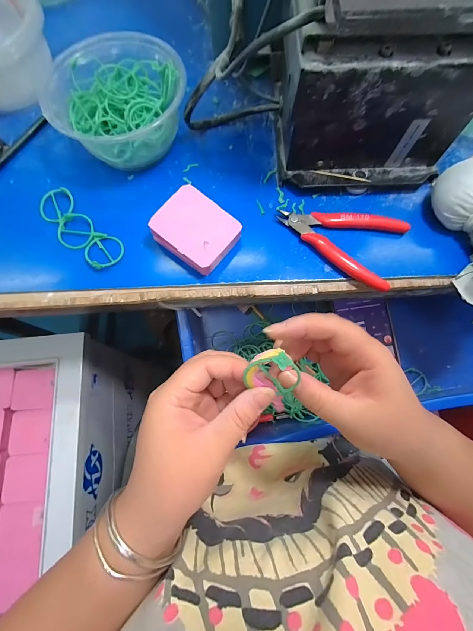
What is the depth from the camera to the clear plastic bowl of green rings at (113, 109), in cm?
29.5
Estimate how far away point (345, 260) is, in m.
0.272
